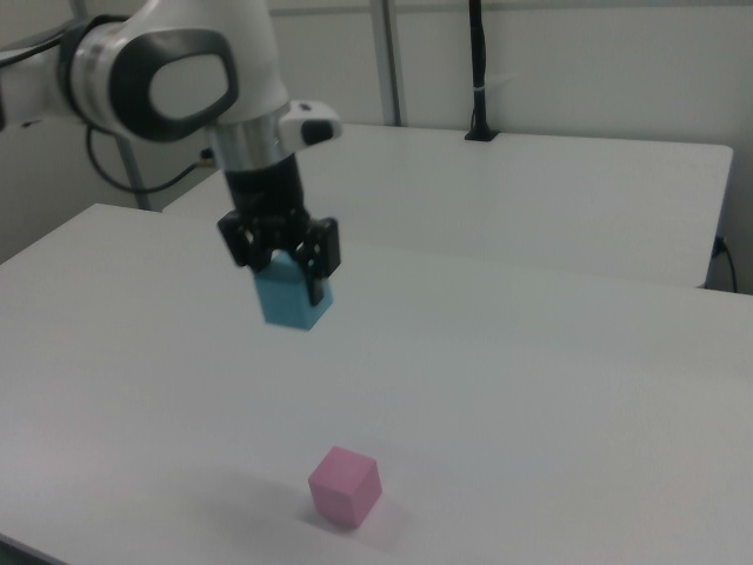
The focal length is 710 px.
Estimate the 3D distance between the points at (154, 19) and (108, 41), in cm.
4.1
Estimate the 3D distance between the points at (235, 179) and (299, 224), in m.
0.079
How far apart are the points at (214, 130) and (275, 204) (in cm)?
9.3
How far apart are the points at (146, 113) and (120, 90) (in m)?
0.026
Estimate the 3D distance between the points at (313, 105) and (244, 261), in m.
0.192
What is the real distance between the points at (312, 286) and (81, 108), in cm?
28.6
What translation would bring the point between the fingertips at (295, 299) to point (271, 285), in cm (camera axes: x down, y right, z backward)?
-1.6, -2.9, -0.5
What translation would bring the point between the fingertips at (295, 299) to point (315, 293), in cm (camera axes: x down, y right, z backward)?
-0.7, 2.5, 3.1
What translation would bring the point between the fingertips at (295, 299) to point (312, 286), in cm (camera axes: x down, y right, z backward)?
-1.5, 2.2, 3.8
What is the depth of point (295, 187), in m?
0.719
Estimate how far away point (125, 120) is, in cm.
57.8
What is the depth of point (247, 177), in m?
0.697
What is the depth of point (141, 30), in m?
0.575
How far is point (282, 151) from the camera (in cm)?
68.5
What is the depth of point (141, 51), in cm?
56.4
